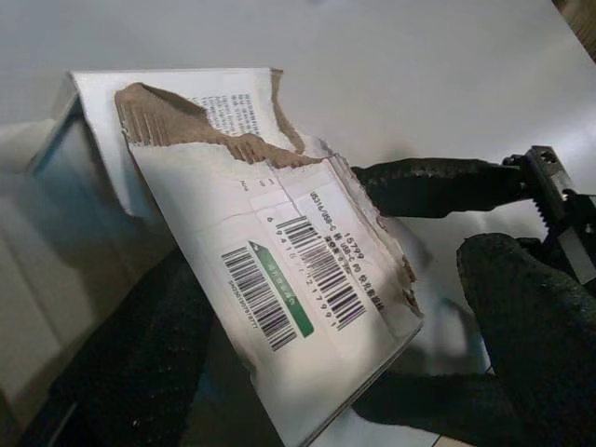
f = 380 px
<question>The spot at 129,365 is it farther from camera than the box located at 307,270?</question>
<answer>no</answer>
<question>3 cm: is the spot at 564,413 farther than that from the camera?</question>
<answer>yes</answer>
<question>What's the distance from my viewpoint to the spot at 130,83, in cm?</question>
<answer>Somewhere near 9.6 cm.</answer>
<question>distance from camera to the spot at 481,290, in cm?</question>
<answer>Somewhere near 8.5 cm.</answer>
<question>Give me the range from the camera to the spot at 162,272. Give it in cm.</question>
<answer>7.4 cm or so.</answer>
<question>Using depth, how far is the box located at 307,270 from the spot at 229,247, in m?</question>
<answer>roughly 0.020 m</answer>
